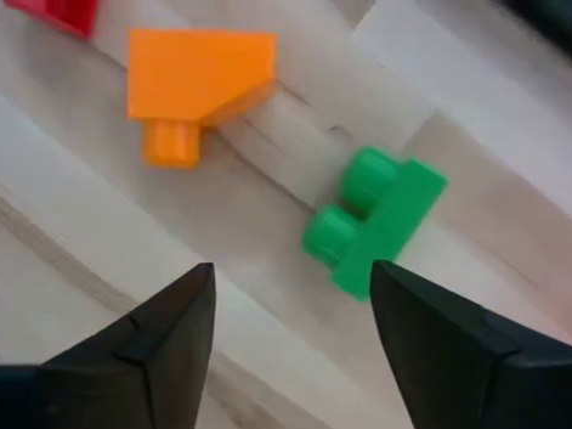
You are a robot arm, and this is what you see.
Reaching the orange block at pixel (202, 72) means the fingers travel 3.7cm to the left, 5.4cm up and 8.2cm forward.
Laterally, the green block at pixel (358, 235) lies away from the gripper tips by 3.1cm to the right.
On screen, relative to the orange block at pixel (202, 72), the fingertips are lower.
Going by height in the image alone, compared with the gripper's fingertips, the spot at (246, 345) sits lower.
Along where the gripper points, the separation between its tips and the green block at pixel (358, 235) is 6.3cm.
